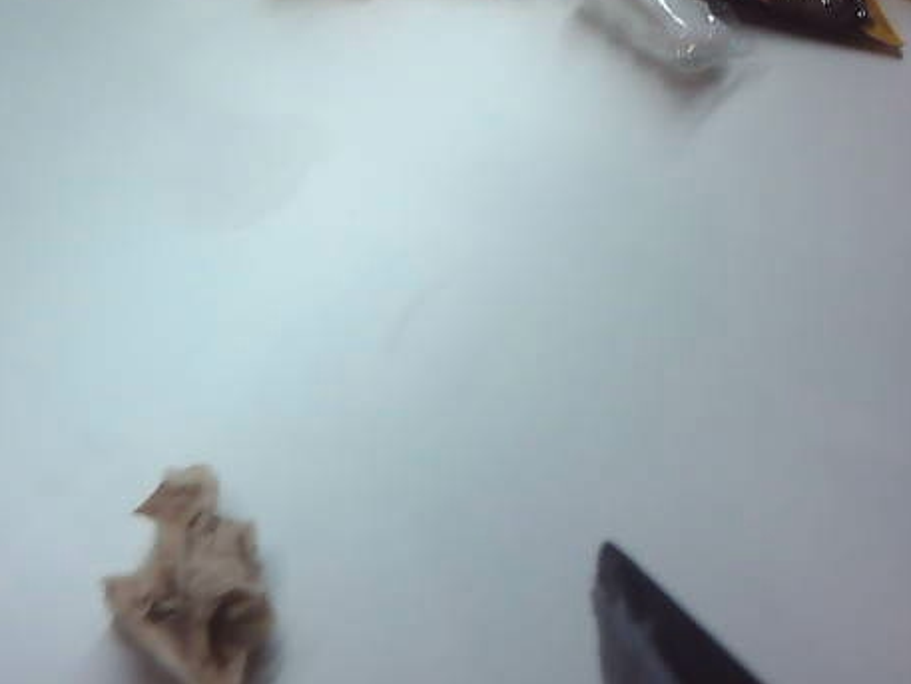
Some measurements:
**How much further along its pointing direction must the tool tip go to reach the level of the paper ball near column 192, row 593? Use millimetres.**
103 millimetres

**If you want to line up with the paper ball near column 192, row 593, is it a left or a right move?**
Left

